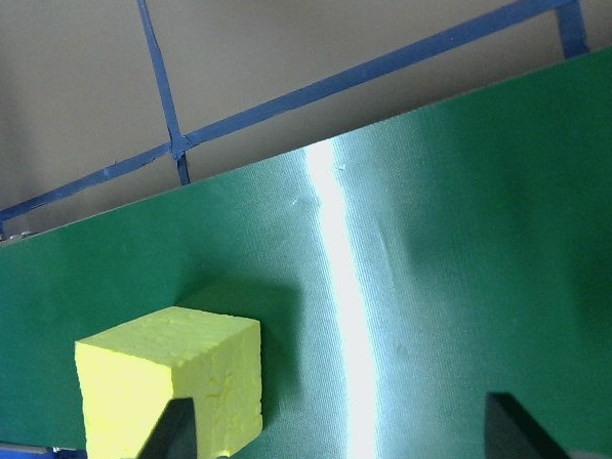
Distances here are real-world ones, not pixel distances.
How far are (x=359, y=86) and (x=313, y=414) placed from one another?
0.18 meters

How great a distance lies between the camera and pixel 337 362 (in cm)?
21.2

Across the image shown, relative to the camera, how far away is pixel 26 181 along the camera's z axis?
42.7 centimetres

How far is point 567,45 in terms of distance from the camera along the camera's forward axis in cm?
21.9

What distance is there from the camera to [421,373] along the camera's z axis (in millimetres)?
194

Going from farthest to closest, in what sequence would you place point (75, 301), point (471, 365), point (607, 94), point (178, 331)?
point (75, 301) > point (178, 331) > point (471, 365) > point (607, 94)

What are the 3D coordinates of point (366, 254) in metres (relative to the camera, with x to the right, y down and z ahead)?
(0.025, 0.010, 0.198)

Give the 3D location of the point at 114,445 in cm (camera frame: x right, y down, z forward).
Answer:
(-8.6, 9.7, 21.0)

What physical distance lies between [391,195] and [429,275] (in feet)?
0.11

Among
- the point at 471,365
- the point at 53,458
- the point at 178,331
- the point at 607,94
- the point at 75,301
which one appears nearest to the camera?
the point at 607,94

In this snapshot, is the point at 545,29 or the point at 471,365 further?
the point at 545,29

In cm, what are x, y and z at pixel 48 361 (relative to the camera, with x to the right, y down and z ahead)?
(-17.4, 8.9, 31.7)

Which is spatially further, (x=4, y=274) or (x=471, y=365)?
(x=4, y=274)

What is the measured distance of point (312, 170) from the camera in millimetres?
203

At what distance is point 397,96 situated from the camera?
25.9 cm

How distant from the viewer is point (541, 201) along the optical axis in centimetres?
16.4

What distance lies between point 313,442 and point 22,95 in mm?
381

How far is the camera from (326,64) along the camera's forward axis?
0.902 feet

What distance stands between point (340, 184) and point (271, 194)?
35 millimetres

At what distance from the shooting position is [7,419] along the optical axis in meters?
0.35

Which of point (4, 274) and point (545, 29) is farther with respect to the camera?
point (4, 274)

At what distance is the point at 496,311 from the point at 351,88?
0.499 feet

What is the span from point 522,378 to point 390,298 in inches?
2.23
